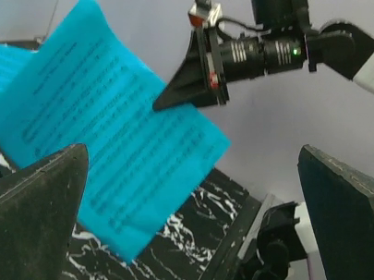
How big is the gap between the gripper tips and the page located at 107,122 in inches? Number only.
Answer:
12.7
